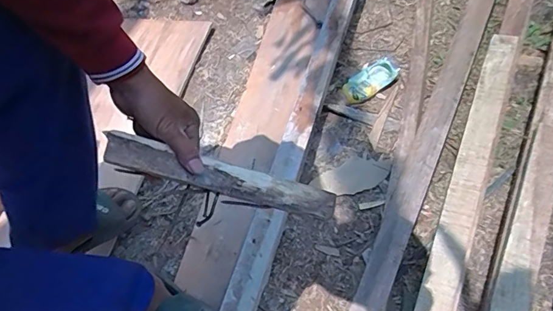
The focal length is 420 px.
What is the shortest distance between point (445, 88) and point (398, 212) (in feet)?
0.996

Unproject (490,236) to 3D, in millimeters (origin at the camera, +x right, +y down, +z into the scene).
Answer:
(417, 158, 800)

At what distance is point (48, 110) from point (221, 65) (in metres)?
0.645

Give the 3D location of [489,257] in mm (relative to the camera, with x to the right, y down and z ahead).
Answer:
(406, 195, 781)

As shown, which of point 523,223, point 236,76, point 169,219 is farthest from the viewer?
point 236,76

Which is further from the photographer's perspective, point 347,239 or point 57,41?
point 347,239

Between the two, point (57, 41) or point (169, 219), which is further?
point (169, 219)

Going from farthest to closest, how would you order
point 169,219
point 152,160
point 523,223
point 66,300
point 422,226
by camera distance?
point 169,219 → point 422,226 → point 523,223 → point 66,300 → point 152,160

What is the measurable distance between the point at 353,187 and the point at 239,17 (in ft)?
2.153

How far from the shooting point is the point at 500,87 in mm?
828

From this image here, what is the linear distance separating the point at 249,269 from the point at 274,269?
88 mm

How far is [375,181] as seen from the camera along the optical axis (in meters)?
0.921

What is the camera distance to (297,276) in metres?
0.849

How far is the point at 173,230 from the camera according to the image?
0.948 metres

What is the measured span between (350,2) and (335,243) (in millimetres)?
629

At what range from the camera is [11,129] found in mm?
588

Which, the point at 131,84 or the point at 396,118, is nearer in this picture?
the point at 131,84

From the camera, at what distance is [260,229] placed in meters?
0.827

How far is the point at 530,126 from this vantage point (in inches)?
32.28

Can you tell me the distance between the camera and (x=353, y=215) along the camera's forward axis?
2.934ft

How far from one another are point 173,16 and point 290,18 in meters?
0.376

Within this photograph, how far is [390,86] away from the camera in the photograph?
3.446 ft

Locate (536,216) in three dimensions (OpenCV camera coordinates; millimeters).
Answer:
(445, 104, 698)
